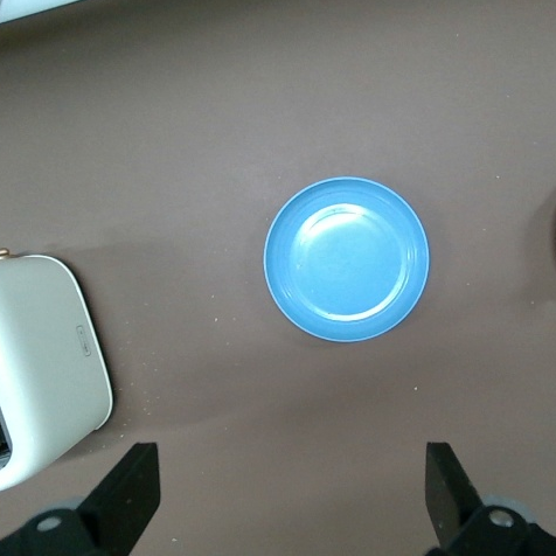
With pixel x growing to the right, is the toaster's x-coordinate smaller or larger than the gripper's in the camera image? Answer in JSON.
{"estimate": "smaller"}
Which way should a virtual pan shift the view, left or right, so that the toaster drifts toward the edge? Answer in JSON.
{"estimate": "right"}
